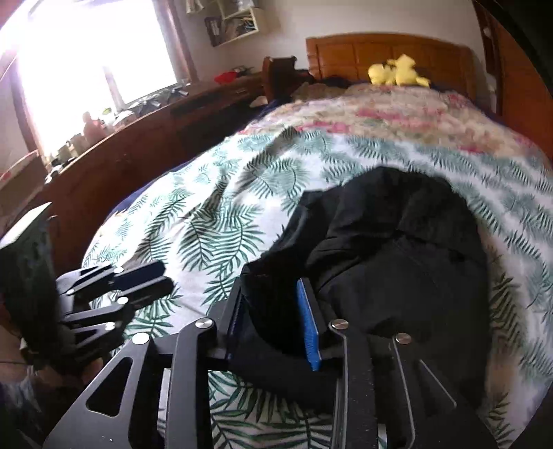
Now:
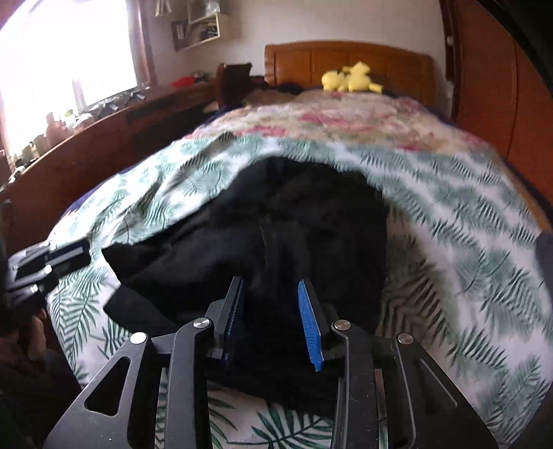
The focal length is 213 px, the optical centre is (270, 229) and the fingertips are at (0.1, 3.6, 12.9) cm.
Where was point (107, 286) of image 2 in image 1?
[182, 307]
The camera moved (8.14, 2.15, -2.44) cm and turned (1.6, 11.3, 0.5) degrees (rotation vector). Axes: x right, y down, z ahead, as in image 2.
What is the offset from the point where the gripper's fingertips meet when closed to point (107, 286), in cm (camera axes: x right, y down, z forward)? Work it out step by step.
In image 1: (182, 307)
Lens distortion: too large to triangulate
Depth by eye ≈ 23.3 cm
Right of the camera ≈ -23.7 cm
Down from the camera ≈ 8.3 cm
Offset = (right, down, depth) - fingertips = (-23.7, 8.3, 23.3) - (0.1, 3.6, 12.9) = (-23.8, 4.7, 10.4) cm
Between the fingers? no
